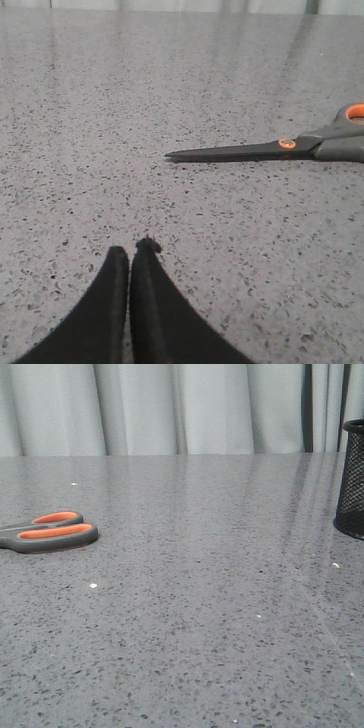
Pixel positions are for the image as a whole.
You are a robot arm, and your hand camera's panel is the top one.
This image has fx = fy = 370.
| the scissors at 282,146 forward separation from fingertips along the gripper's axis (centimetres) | 13 |
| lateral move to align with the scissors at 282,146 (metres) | 0.10 to the right |
